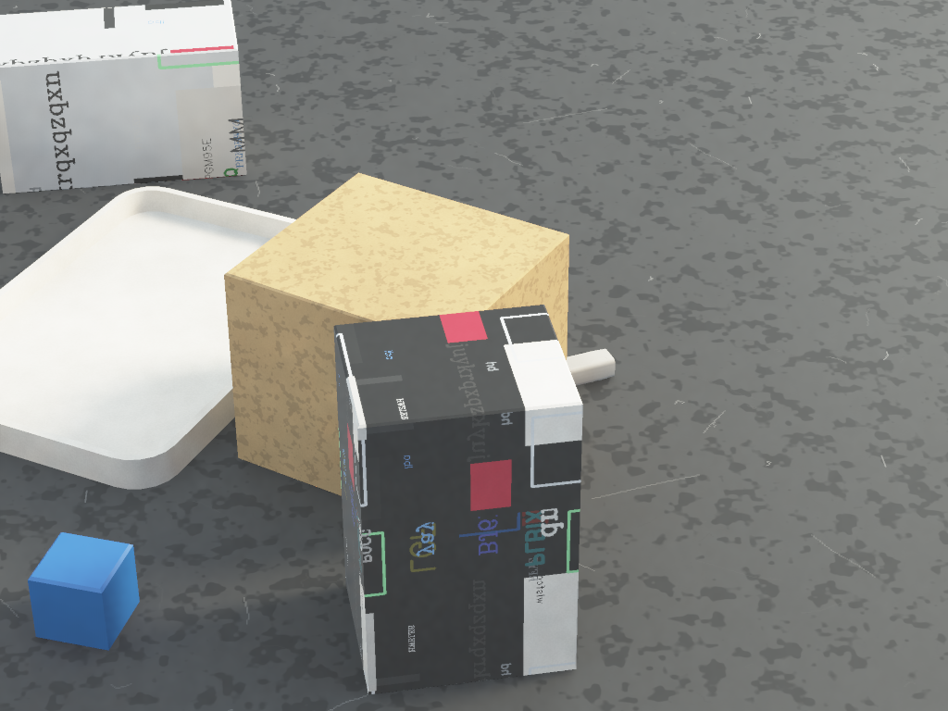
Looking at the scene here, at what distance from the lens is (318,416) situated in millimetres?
904

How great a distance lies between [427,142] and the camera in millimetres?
1177

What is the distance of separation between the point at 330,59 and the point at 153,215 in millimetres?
195

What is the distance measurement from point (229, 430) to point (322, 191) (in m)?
0.209

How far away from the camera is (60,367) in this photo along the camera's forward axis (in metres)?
0.997

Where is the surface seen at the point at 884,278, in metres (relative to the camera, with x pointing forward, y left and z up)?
(1.061, -0.193, 0.036)

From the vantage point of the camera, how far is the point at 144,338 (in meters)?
1.016

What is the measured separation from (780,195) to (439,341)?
376 millimetres

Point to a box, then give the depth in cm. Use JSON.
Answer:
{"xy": [459, 496], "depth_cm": 77.8}

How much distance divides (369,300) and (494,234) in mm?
70

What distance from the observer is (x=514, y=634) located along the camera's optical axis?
0.817 meters

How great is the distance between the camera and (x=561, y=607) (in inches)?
32.05

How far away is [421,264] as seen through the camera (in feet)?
2.946

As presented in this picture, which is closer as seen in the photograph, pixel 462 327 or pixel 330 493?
pixel 462 327

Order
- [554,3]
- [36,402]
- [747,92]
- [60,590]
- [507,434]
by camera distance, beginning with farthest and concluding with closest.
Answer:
1. [554,3]
2. [747,92]
3. [36,402]
4. [60,590]
5. [507,434]

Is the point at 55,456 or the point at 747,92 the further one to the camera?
the point at 747,92

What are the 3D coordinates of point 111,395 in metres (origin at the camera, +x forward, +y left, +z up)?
(0.978, 0.157, -0.017)

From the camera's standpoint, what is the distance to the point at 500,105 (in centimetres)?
121.2
